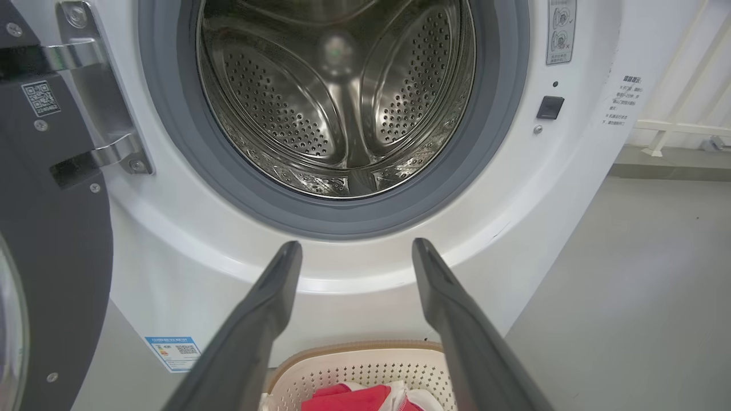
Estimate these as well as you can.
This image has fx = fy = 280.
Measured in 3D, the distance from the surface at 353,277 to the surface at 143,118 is 30.0 cm.
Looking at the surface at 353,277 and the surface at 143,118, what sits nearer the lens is the surface at 143,118.
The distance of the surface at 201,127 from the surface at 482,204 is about 31.6 cm.
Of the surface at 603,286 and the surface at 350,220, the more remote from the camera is the surface at 603,286.
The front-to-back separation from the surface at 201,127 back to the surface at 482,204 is 7.0 cm.
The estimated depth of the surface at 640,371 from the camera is 57.1 cm.
